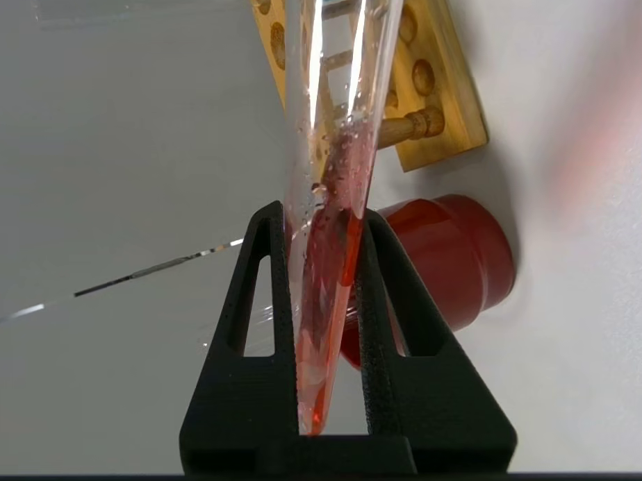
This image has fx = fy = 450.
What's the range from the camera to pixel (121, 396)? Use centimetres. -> 37.8 cm
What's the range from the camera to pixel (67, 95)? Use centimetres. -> 36.4 cm
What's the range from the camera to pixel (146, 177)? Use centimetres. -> 38.7 cm
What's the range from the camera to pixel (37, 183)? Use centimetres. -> 35.6 cm
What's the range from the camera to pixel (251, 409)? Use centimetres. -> 7.2 cm
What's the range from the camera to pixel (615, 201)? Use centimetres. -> 18.8 cm
